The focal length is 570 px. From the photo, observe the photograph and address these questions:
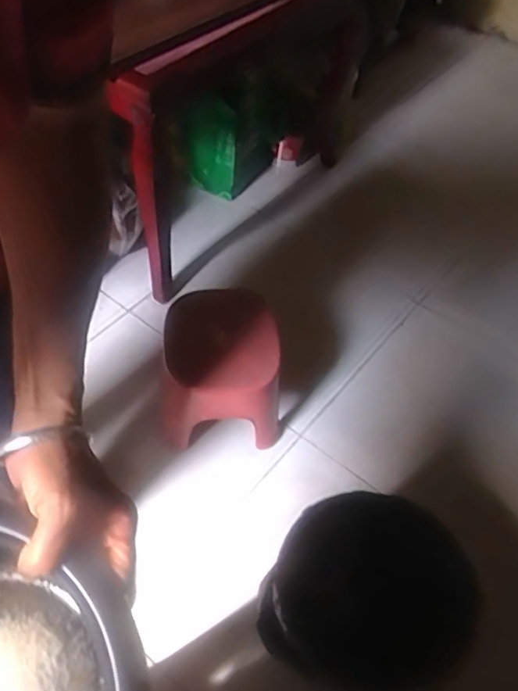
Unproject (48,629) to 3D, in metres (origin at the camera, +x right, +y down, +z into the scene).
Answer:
(-0.160, 0.215, 0.410)

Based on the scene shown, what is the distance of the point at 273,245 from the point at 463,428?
0.667 metres

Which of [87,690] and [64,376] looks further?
[87,690]

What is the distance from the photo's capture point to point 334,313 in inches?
56.38

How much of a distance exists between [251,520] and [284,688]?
29.5 cm

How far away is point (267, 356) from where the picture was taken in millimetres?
970

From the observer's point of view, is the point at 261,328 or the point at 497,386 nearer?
the point at 261,328

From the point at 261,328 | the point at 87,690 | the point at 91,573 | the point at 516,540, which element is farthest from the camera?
the point at 516,540

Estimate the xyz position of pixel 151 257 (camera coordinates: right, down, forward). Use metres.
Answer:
(-0.240, -0.195, 1.266)

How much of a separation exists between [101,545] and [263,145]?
1257mm

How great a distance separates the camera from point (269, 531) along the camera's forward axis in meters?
1.071

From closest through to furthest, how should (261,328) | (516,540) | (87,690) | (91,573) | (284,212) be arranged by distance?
(91,573)
(87,690)
(261,328)
(516,540)
(284,212)

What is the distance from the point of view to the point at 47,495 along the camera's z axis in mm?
325

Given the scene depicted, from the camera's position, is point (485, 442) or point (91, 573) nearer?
point (91, 573)

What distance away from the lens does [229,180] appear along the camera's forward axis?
147.4 cm

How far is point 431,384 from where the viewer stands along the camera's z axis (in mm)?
1431

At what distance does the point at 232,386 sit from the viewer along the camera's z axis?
971mm

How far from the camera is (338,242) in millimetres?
1440

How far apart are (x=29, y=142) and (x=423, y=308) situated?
1.185 m

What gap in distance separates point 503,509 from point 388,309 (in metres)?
0.515

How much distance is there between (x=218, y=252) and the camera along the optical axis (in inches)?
63.71

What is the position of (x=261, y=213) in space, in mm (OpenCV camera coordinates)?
(4, -358, 1572)

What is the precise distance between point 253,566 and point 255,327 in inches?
17.55
